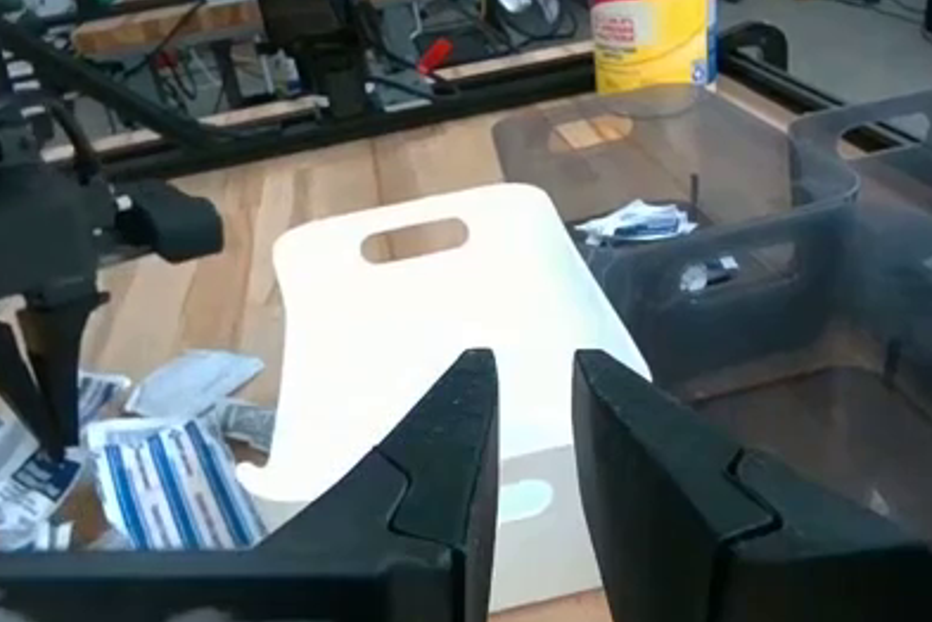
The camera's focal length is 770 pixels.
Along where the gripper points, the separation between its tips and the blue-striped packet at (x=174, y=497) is 18 cm.
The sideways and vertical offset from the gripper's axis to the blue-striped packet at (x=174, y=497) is 14 cm left and 16 cm down.
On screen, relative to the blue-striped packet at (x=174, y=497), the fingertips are higher.
